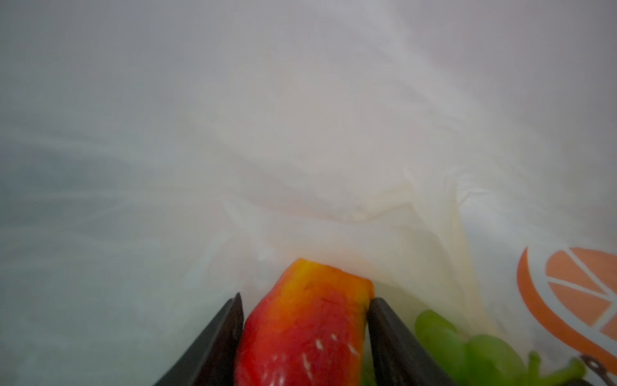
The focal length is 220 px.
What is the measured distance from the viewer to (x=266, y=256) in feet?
0.450

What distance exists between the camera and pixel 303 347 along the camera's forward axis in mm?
70

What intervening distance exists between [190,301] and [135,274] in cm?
3.7

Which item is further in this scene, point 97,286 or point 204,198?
point 204,198

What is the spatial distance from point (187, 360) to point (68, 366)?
3.31 inches

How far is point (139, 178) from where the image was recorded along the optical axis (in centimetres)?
16.6

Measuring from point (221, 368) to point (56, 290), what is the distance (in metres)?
0.111

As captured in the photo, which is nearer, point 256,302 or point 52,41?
point 256,302

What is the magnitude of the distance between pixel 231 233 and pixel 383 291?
4.06 inches

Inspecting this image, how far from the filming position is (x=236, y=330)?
0.282 feet

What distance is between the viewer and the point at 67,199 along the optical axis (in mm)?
147

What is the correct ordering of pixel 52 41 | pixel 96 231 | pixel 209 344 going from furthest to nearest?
pixel 52 41, pixel 96 231, pixel 209 344

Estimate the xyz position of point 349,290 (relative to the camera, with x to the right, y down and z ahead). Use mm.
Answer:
(18, 39, 89)

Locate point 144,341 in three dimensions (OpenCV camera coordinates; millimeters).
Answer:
(-78, 69, 104)

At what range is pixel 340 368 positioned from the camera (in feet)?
0.230

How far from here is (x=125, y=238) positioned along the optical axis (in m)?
0.136

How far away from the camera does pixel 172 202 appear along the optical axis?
15.6 cm
